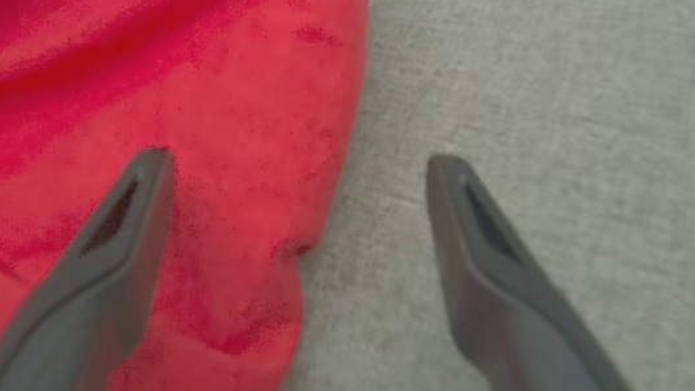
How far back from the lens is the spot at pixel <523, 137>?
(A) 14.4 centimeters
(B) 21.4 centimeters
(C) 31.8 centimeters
(A) 14.4 centimeters
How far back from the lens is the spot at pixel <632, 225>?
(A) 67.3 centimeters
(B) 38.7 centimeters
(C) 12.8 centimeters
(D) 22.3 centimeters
(C) 12.8 centimeters
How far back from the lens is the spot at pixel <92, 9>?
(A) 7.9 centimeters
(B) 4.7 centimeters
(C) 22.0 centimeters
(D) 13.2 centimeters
(D) 13.2 centimeters
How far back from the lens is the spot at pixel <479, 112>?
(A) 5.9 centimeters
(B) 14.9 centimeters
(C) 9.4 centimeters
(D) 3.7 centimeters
(B) 14.9 centimeters
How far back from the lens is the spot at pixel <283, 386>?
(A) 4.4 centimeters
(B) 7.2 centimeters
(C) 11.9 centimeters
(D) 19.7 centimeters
(C) 11.9 centimeters
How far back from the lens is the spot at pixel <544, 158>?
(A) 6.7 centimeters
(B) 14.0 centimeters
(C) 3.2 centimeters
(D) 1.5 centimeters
(B) 14.0 centimeters
